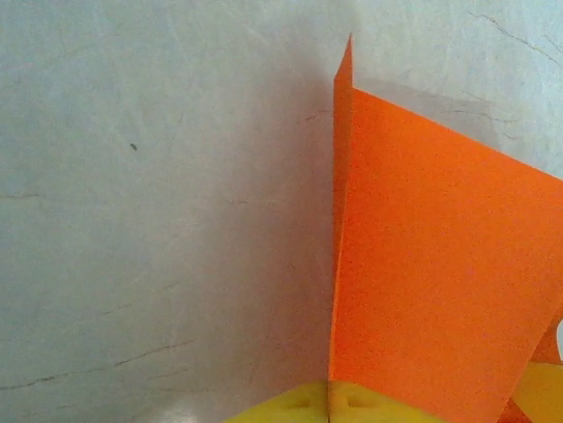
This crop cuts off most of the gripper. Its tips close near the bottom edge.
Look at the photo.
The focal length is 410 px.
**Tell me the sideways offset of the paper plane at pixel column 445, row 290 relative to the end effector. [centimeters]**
Right by 4.1 cm

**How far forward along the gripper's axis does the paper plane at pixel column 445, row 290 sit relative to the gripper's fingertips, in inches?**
2.0 in

